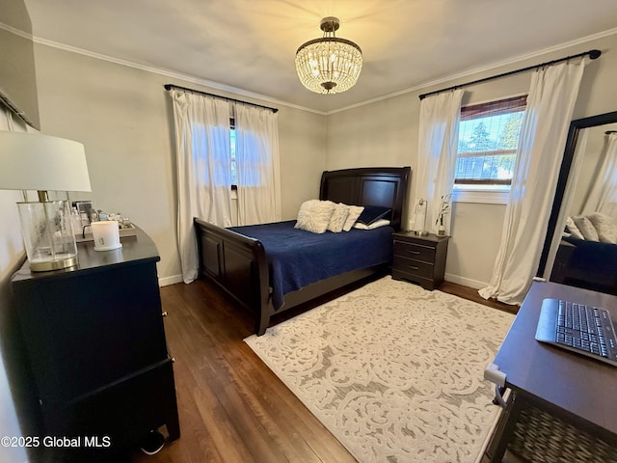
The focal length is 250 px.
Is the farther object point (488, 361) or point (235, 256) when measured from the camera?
point (235, 256)

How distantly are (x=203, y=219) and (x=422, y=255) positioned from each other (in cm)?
285

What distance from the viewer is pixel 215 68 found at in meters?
2.83

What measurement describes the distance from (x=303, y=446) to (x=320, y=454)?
0.31 ft

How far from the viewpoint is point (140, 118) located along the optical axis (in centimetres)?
283

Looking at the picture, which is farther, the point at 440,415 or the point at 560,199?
the point at 560,199

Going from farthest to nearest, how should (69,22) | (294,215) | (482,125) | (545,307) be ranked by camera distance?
(294,215) → (482,125) → (69,22) → (545,307)

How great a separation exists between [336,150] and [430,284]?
109 inches

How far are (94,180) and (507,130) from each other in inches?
178

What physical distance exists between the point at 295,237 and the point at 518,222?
242cm

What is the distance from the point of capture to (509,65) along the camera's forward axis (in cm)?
263

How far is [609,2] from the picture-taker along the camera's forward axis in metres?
1.77

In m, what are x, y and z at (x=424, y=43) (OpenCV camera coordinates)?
(1.09, -1.76, 2.31)

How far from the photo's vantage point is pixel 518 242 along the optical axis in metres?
2.63

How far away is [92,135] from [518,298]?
4.86 metres

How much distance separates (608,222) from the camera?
2027 millimetres

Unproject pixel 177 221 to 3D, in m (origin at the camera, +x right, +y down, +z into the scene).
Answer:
(-1.67, -0.13, 3.15)

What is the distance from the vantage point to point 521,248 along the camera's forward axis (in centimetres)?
264

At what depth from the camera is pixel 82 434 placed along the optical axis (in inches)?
40.1

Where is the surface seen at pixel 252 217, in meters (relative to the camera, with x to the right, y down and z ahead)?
(-0.86, -0.21, 3.75)

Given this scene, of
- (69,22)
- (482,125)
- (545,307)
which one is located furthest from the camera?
(482,125)

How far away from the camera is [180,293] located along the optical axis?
2936 mm
